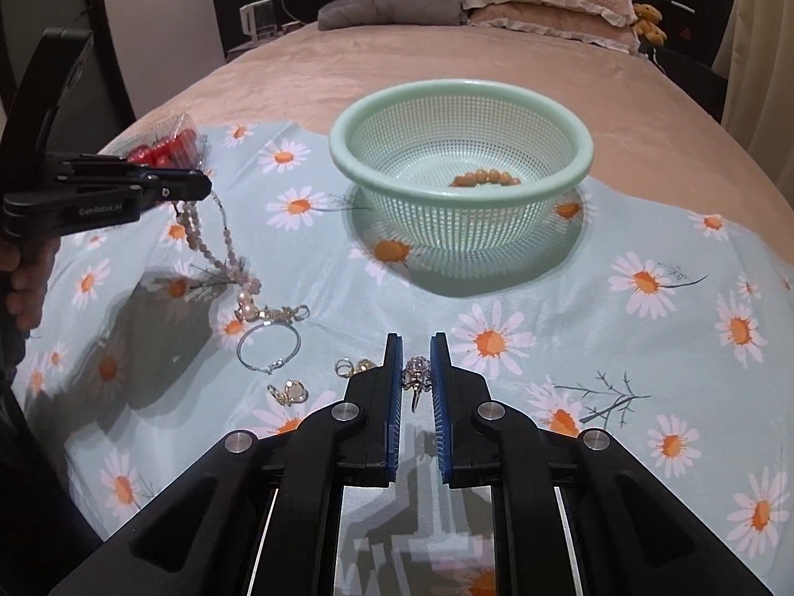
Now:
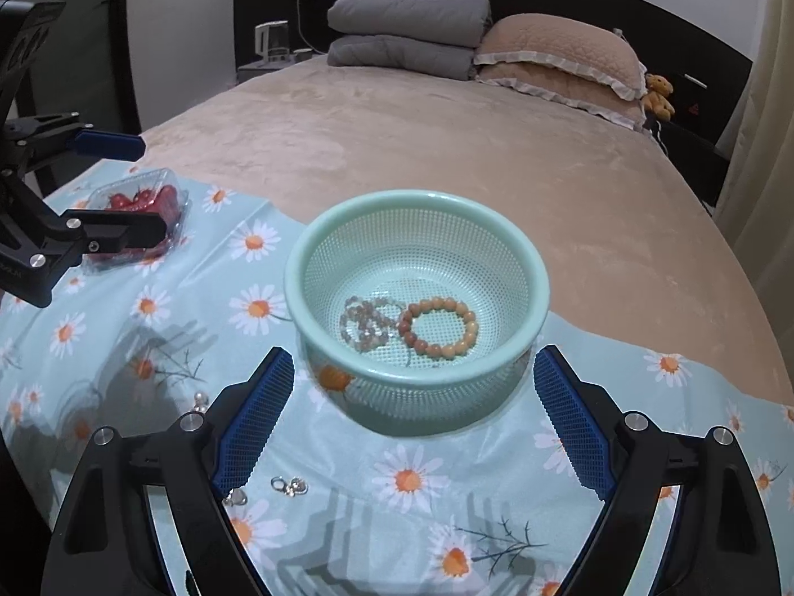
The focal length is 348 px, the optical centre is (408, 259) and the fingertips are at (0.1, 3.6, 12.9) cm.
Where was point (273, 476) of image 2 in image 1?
[337, 361]
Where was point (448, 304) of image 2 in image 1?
[491, 176]
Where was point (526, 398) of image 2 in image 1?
[591, 246]
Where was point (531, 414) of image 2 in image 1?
[600, 260]
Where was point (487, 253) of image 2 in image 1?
[523, 129]
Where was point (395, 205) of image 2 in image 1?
[430, 93]
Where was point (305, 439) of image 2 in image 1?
[369, 315]
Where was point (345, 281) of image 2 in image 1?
[387, 167]
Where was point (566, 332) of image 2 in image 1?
[610, 195]
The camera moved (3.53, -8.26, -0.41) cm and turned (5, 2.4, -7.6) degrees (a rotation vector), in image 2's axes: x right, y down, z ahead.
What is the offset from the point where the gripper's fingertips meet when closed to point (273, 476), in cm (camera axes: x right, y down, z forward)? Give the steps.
Match in image 1: (337, 361)
Lens distortion: too large to triangulate
Depth ≈ 19.9 cm
Right of the camera ≈ -9.7 cm
Down from the camera ≈ 15.5 cm
From the fingertips = (right, down, depth) - fingertips = (-9.7, 15.5, 19.9) - (0.1, 3.6, 12.9) = (-9.8, 11.9, 7.0) cm
Is that point where the fingertips would close? no
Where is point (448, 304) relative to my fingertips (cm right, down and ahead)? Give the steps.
Match in image 1: (491, 176)
Lens distortion: small
Without the rotation = (491, 176) rotated by (-5, -2.4, 7.6) degrees = (483, 218)
Parallax in y = 218 - 304 = -86 px
Pixels from centre = 218 - 259 = -41 px
Depth = (focal length * move down - pixels from centre * move ahead) / parallax = (348 * (-8.26) - (-41) * (-0.41)) / (-86) = (-2874.48 - 16.81) / (-86) = -2891.29 / (-86) = 33.6 cm
Right of the camera = (x - centre x) * depth / focal length = (448 - 408) * 33.6 / 348 = 3.9 cm
Down from the camera = (y - centre y) * depth / focal length = (304 - 259) * 33.6 / 348 = 4.3 cm
From the fingertips = (right, down, depth) - fingertips = (3.9, 4.3, 33.6) - (0.1, 3.6, 12.9) = (3.8, 0.7, 20.7) cm
Is that point where the fingertips would close? no
